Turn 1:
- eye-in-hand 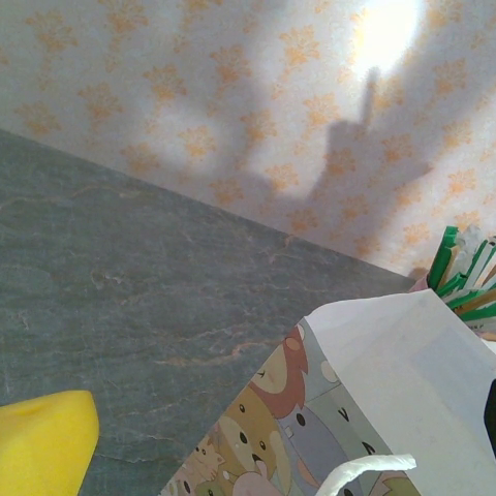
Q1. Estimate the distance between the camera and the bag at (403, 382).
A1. 184 mm

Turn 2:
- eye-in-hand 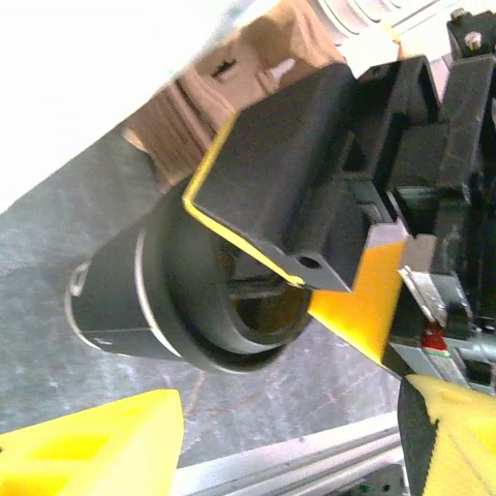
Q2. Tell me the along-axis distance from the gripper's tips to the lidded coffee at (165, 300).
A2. 44 mm

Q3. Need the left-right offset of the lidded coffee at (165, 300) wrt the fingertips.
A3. left by 41 mm

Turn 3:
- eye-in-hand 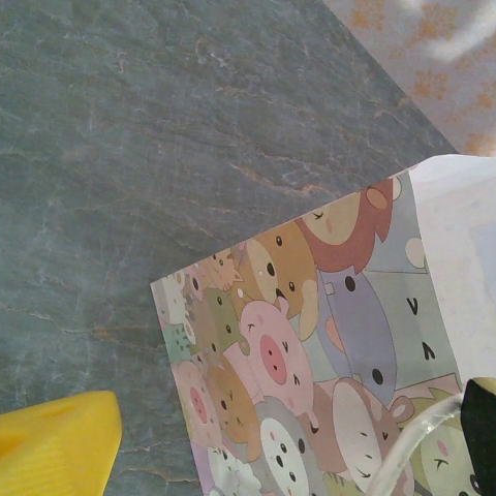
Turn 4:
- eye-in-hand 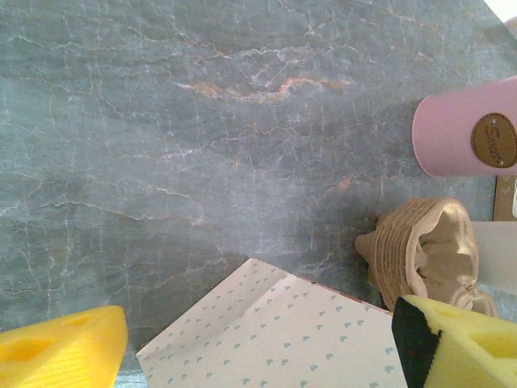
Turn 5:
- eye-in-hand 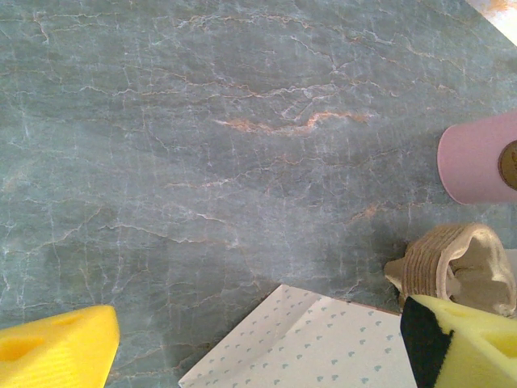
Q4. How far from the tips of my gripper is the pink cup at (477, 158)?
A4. 364 mm

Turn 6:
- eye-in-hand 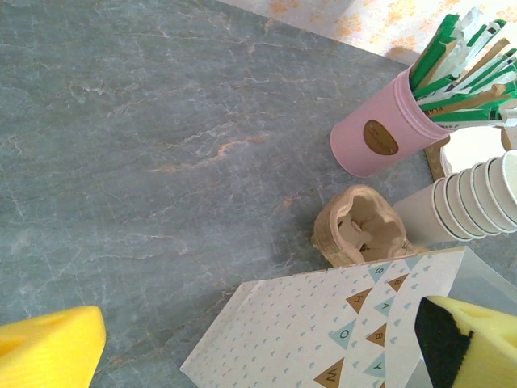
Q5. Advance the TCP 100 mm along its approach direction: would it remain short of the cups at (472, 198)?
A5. yes

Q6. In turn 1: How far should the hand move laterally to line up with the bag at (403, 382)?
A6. right by 52 mm

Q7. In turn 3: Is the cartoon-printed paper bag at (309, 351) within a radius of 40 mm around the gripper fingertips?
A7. no

